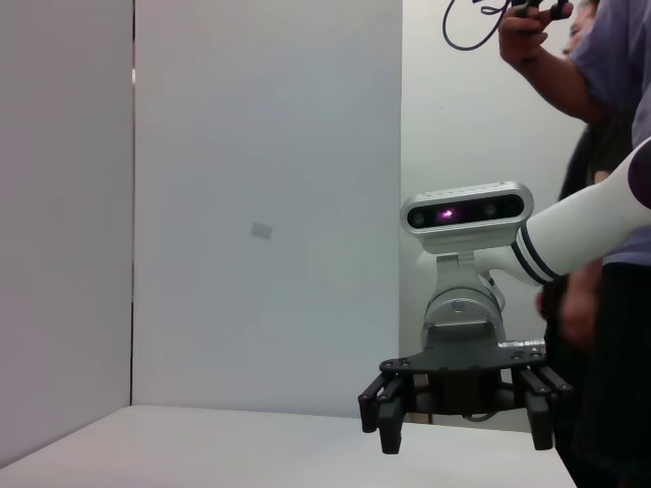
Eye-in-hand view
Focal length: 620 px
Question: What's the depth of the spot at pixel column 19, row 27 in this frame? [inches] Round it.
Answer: 29

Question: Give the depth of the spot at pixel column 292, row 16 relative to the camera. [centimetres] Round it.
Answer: 92

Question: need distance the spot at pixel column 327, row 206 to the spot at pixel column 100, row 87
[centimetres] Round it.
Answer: 37

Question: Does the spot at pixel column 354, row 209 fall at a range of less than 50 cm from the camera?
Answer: No

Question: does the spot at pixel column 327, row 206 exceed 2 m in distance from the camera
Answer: No

